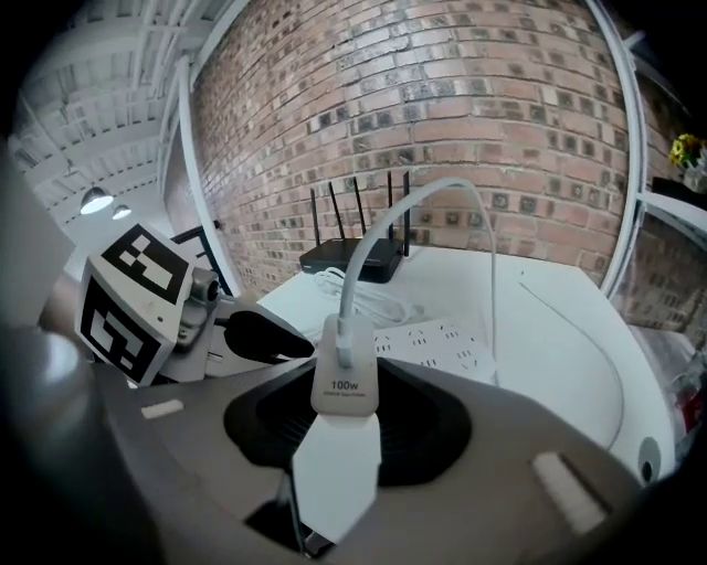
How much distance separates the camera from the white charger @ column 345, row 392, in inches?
It's about 3 inches away.

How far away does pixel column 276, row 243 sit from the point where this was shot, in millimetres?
Its depth is about 892 millimetres.

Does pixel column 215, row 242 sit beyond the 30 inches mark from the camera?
Yes

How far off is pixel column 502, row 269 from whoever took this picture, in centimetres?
31 centimetres from the camera.

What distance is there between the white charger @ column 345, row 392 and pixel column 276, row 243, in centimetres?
Somewhere around 96 centimetres.

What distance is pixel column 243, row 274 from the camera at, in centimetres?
143 centimetres, roughly.

